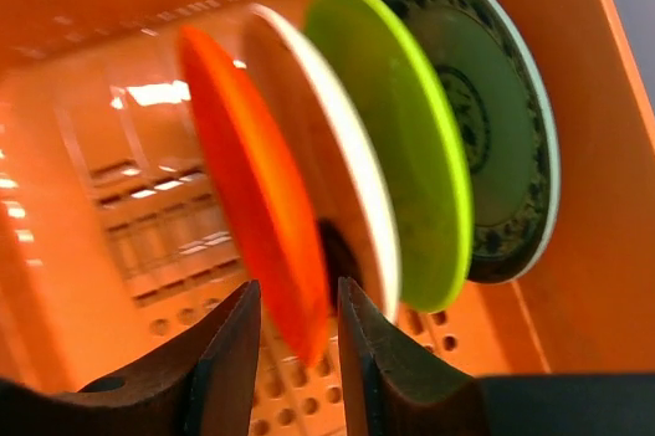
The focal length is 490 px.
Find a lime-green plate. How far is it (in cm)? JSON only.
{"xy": [407, 137], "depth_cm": 17.3}
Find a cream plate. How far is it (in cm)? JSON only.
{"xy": [351, 186], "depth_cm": 15.5}
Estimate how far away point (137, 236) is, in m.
0.27
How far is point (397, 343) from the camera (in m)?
0.09
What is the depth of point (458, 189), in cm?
15.6
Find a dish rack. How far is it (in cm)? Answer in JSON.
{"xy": [41, 200], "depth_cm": 26.1}
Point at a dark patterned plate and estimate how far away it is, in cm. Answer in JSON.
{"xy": [506, 137], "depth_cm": 19.5}
